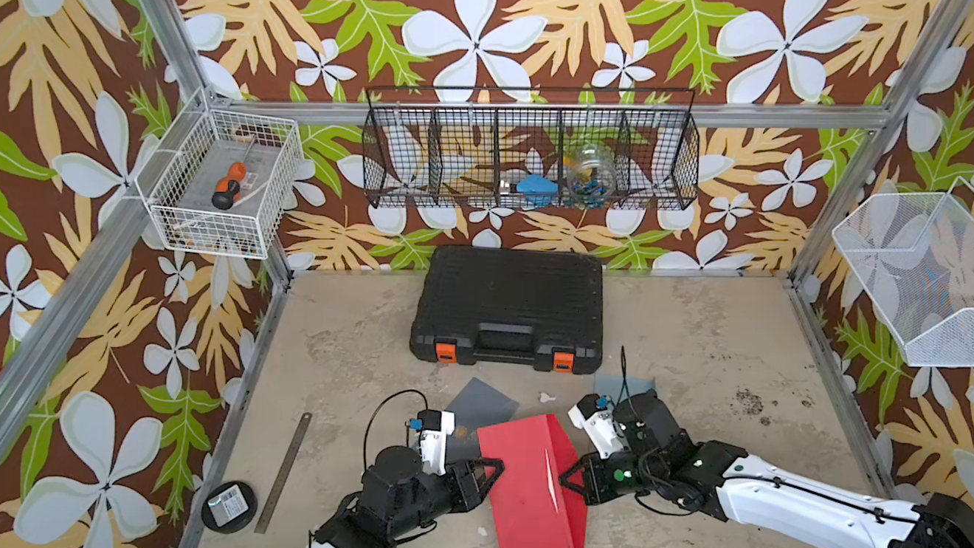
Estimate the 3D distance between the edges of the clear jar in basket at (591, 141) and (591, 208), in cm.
11.8
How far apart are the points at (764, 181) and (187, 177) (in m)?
1.048
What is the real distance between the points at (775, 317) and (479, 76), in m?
0.799
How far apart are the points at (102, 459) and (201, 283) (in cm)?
35.3
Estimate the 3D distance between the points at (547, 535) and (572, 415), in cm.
19.0
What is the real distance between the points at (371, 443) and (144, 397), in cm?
35.4
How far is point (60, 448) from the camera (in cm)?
65.3
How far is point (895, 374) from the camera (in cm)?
96.2
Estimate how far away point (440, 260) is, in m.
1.156
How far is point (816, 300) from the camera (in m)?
1.221
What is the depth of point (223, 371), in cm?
103.3
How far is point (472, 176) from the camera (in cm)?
102.0
